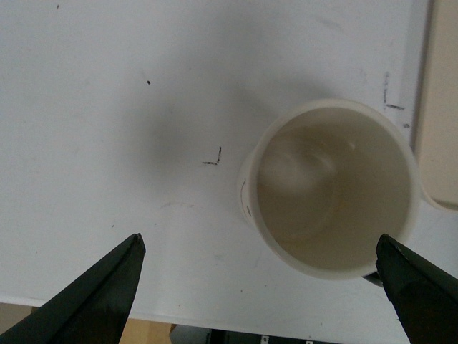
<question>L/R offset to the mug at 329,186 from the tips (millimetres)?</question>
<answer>73 mm to the right</answer>
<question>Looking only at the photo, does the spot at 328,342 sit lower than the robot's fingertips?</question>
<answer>yes</answer>
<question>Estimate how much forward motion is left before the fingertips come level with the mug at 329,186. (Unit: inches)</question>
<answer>about 4.7 in</answer>
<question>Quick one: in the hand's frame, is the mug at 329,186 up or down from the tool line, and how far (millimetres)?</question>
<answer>54 mm down</answer>
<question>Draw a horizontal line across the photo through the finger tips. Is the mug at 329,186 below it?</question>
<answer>no</answer>
